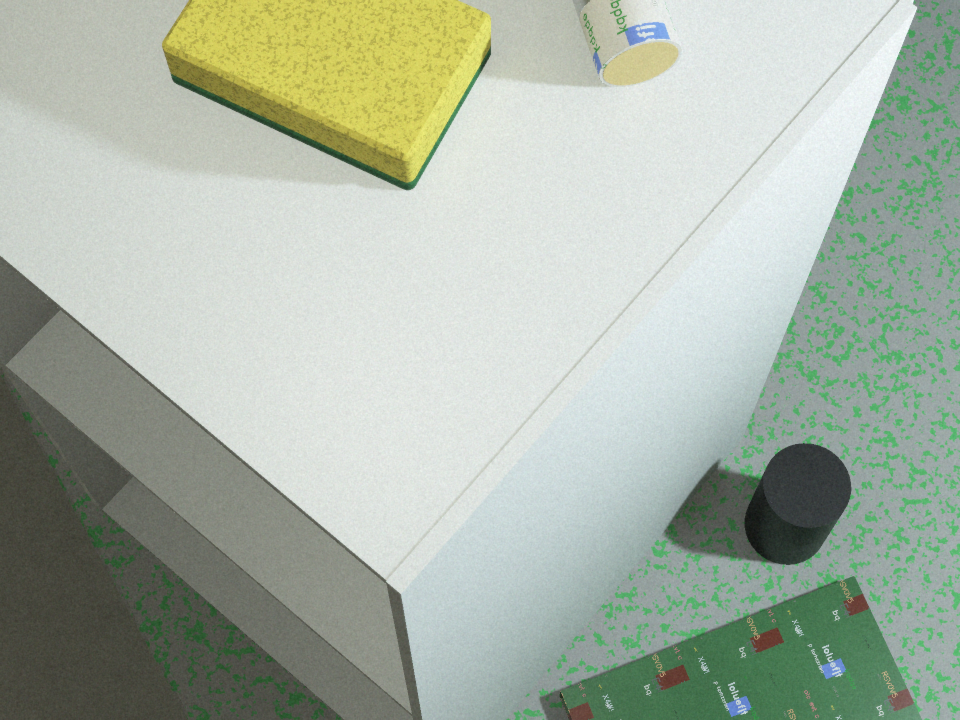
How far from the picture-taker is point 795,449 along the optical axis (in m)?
1.17

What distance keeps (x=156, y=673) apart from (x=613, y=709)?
926 mm

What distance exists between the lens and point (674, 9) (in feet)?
2.48

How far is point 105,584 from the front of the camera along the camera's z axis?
2.04 meters

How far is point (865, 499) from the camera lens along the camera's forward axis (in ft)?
4.12

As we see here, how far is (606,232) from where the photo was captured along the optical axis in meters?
0.72

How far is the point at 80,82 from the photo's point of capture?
0.75m

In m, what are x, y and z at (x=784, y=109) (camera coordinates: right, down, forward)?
(0.116, -0.096, 0.742)

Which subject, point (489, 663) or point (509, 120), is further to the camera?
point (489, 663)

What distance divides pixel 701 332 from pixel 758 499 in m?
0.36

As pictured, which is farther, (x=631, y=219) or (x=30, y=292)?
(x=30, y=292)

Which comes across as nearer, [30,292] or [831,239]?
[30,292]

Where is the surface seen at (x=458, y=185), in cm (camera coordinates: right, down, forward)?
(-0.8, -6.6, 73.1)

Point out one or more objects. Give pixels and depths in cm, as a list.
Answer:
- cylinder (797, 503): 116.1 cm

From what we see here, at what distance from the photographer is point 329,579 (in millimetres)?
954

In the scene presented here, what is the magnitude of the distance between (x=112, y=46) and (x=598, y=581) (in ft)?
1.65

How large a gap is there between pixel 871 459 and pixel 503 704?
30.3cm

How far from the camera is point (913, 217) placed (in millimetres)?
1323
